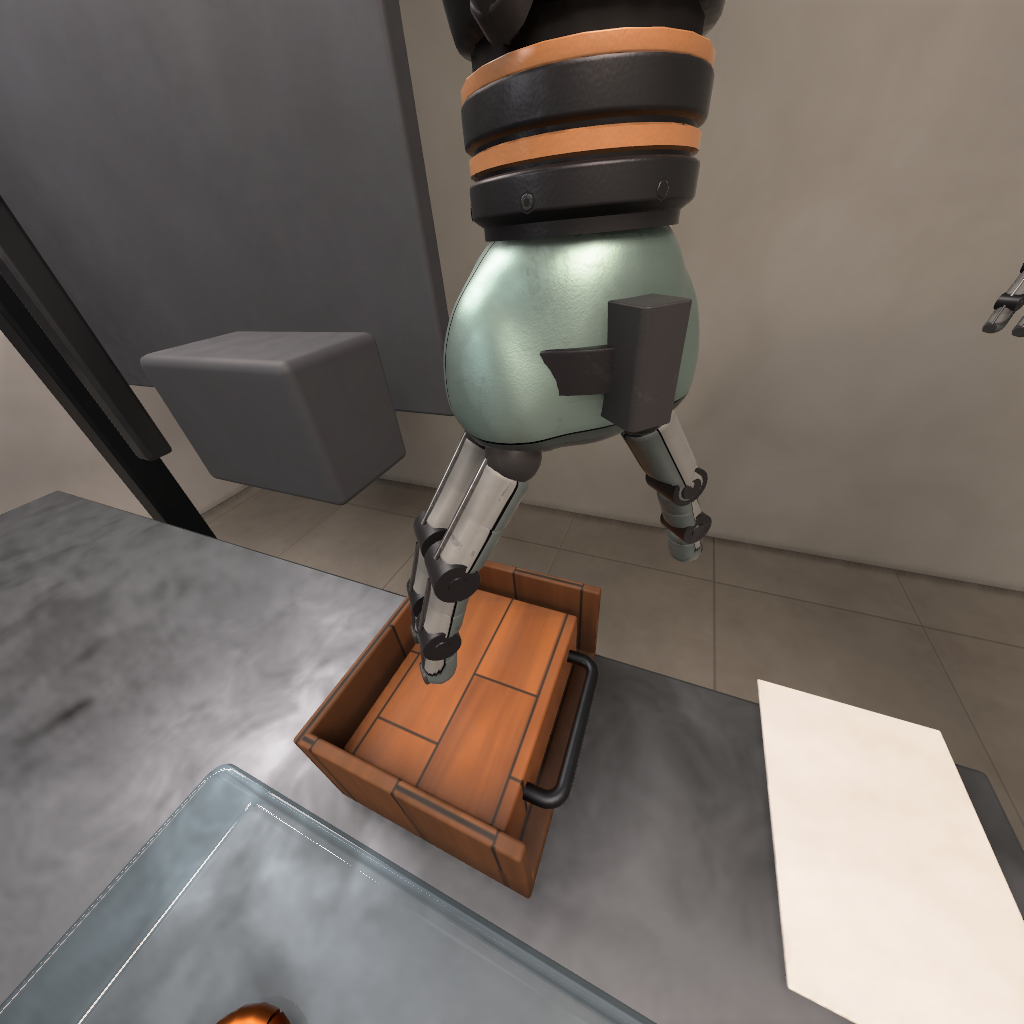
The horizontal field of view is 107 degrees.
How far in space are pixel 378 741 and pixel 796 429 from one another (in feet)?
4.920

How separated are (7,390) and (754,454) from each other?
107.25 inches

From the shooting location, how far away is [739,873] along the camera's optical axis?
23.3 centimetres

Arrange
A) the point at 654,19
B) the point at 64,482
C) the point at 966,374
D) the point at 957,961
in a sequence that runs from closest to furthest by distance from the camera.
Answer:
the point at 654,19, the point at 957,961, the point at 966,374, the point at 64,482

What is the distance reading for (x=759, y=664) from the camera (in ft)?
3.760

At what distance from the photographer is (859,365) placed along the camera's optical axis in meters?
1.098

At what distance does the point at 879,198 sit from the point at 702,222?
0.384 m

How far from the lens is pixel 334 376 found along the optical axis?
527 mm

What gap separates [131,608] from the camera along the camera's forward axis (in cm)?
45.4

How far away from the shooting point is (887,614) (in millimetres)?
1250

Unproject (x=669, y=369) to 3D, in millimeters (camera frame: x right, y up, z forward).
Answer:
(40, 36, 96)

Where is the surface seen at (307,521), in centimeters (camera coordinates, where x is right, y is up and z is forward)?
(-104.5, -4.9, 193.3)

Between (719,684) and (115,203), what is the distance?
77.25 inches

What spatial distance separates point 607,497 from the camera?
169.1 cm

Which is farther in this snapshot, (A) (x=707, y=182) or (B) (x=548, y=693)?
(A) (x=707, y=182)

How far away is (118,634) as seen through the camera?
423 mm

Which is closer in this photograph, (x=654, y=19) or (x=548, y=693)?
(x=654, y=19)

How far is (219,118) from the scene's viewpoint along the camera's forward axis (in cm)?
67.4

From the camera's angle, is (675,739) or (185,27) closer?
(675,739)

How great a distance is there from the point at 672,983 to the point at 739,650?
118.3cm

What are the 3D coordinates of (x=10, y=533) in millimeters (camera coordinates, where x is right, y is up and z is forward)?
(-806, -35, 608)

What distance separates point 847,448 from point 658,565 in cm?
71.3

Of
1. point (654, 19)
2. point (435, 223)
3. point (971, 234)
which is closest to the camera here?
point (654, 19)
